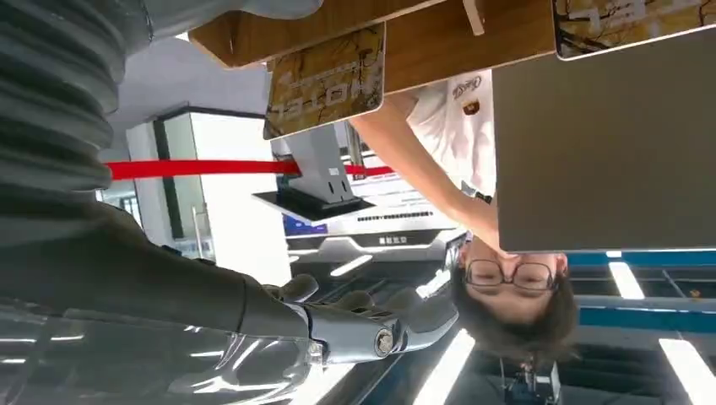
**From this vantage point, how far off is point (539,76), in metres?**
0.253 metres

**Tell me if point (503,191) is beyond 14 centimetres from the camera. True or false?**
true

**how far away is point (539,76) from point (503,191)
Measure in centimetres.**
8.5 centimetres

